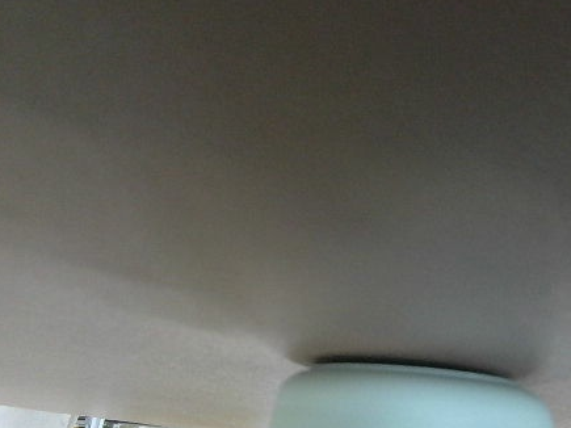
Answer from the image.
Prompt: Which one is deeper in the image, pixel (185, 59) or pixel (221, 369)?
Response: Pixel (221, 369) is more distant.

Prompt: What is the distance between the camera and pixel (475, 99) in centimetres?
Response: Around 3 cm.

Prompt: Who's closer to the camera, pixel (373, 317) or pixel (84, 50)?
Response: The closer one is pixel (84, 50).

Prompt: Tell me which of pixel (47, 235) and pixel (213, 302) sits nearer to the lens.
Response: Pixel (47, 235) is closest.

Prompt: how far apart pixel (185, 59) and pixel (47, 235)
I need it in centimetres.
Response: Somewhere around 4 cm.

